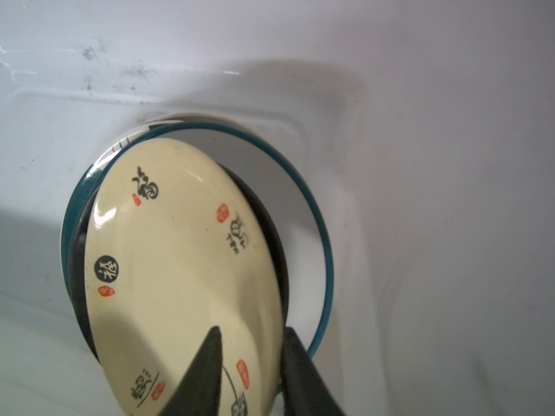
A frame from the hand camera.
For this image, determine the depth of the large white rectangular plastic bin at 18,107. Measure in millimetres. Roughly 236 millimeters from the viewpoint.
To point the jaws dead-on at the large white rectangular plastic bin at 18,107, how much should they move horizontally and vertically in the gripper's own frame? Measure in millimetres. The move is 232 millimeters to the left and 66 millimeters up.
